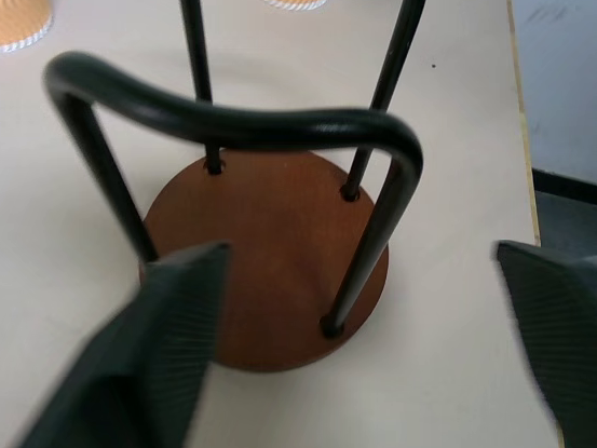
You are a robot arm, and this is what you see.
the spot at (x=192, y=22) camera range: 13.4 centimetres
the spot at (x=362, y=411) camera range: 16.1 centimetres
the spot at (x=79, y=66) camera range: 6.6 centimetres
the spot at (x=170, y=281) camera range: 7.7 centimetres
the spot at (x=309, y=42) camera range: 26.6 centimetres
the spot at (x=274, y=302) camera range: 17.1 centimetres
